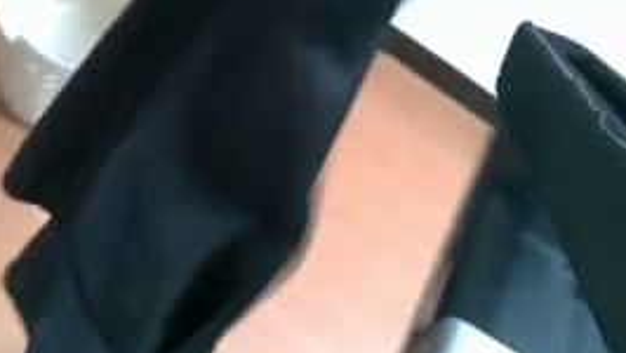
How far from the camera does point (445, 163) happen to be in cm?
176.2

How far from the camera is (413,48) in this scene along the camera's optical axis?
1.802 metres

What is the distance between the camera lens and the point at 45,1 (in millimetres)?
1399

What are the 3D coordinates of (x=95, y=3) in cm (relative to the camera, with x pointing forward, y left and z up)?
(145.7, 43.2, 34.5)

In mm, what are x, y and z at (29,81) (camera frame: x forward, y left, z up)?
(1175, 457, 152)

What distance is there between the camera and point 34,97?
1.223 meters

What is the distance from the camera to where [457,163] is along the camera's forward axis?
177.8cm

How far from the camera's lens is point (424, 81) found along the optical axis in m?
1.838

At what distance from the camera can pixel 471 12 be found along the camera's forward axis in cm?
168.6

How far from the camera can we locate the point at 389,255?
1.599 meters

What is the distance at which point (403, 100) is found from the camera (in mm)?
1789

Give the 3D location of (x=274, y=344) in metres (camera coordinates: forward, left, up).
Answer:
(1.414, 0.076, -0.294)

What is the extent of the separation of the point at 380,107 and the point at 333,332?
1.740 feet
